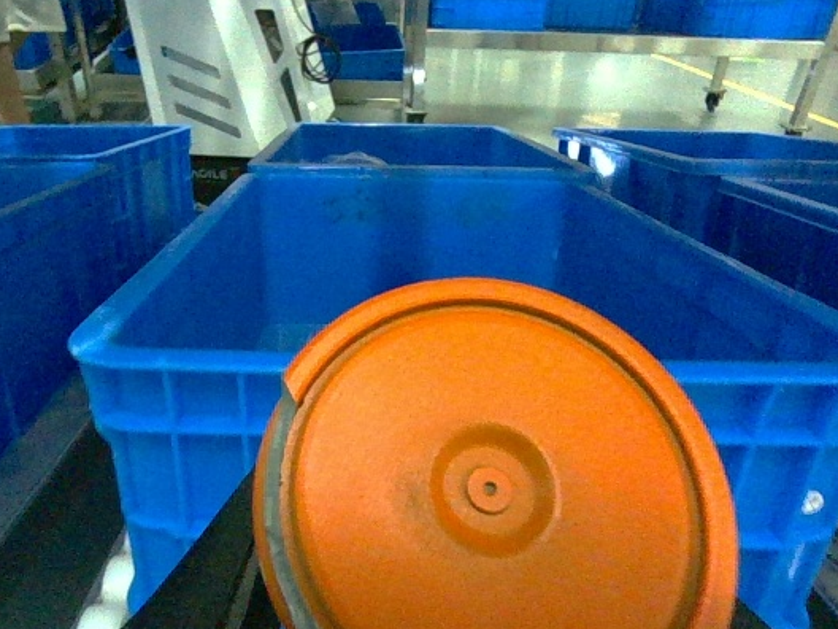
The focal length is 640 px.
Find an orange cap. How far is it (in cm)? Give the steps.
Position in the image: (495, 510)
Opposite edges: (256, 486), (727, 486)
Span in the image = 727 - 256 = 471 px
Physical span ≈ 4.8 cm
Distance = focal length · physical span / span in the image = 640 · 4.8 / 471 = 6.5 cm
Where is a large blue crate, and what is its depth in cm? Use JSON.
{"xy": [189, 367], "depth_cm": 22.1}
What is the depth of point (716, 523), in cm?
6.2
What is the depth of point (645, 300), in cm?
44.9
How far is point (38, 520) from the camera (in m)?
0.376
